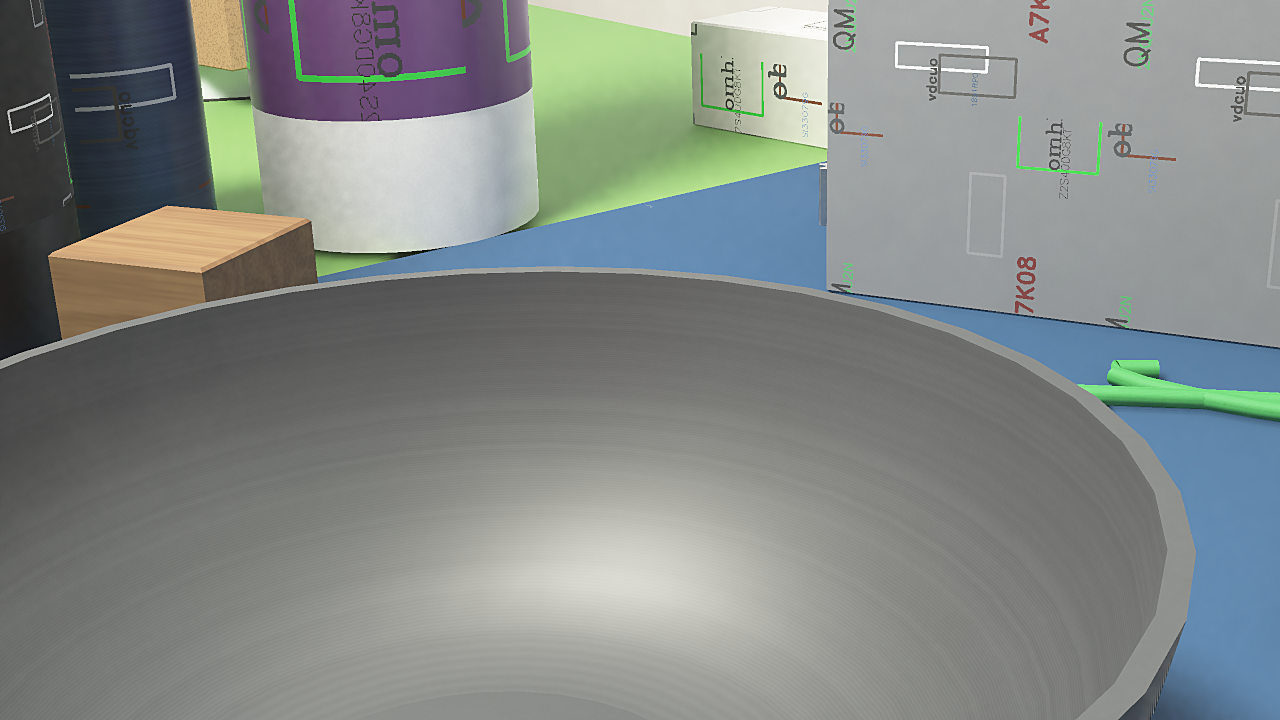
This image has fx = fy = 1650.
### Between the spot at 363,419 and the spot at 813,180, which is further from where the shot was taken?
spot at 813,180

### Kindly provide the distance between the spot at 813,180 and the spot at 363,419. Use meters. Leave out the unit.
0.302

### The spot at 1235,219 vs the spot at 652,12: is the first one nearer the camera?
Yep

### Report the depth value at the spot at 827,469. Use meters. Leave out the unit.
0.263

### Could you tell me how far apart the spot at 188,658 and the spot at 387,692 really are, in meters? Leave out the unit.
0.031

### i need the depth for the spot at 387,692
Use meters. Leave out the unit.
0.255

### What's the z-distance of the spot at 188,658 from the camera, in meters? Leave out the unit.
0.252

